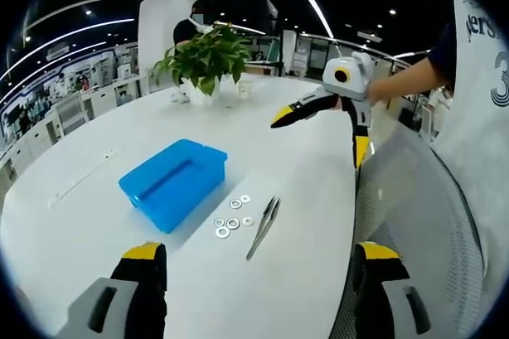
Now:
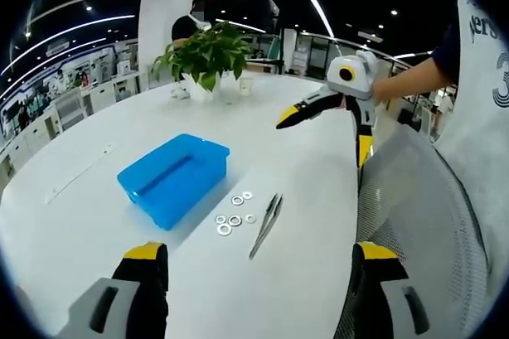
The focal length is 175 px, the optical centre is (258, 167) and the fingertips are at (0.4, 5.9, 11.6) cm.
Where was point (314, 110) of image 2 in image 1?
[310, 111]
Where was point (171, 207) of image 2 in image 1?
[171, 211]
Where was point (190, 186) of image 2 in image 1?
[189, 190]
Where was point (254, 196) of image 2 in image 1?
[251, 200]
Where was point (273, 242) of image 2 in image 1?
[270, 244]
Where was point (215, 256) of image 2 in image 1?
[213, 258]
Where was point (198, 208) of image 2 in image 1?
[197, 211]
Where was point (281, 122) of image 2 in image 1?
[275, 121]
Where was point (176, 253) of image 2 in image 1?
[177, 255]
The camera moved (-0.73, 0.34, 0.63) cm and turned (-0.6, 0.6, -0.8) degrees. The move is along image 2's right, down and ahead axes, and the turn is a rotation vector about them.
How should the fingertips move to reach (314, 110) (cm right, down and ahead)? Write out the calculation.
Same point in image 1: (310, 111)
Lens distortion: small
Corrected for the turn = (310, 111) rotated by (0.6, -0.6, 0.8) degrees = (309, 110)
Parallax in x = 309 - 314 = -5 px, too small to triangulate
Estimated depth ≈ 27.9 cm
Right of the camera ≈ 9.7 cm
Down from the camera ≈ -9.8 cm
From the fingertips = (right, down, depth) - fingertips = (9.7, -9.8, 27.9) - (0.4, 5.9, 11.6) = (9.3, -15.7, 16.3) cm
Would closing now pinch that exact spot? no
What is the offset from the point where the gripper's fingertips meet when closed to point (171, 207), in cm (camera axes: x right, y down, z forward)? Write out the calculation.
Same point in image 1: (171, 211)
Lens distortion: too large to triangulate
Estimated depth ≈ 20.2 cm
Right of the camera ≈ -11.2 cm
Down from the camera ≈ 5.2 cm
From the fingertips = (right, down, depth) - fingertips = (-11.2, 5.2, 20.2) - (0.4, 5.9, 11.6) = (-11.6, -0.7, 8.6) cm
Would closing now pinch that exact spot? no
